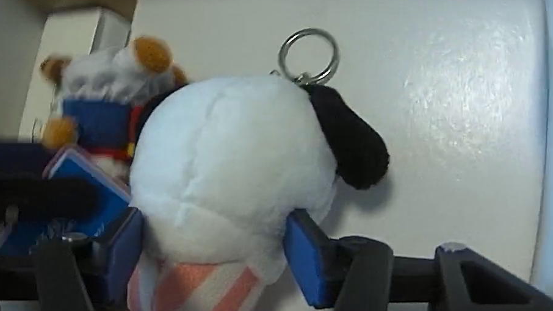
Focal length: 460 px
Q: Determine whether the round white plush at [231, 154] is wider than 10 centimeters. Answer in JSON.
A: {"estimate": false}
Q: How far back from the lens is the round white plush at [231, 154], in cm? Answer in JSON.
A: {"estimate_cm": 13.9}
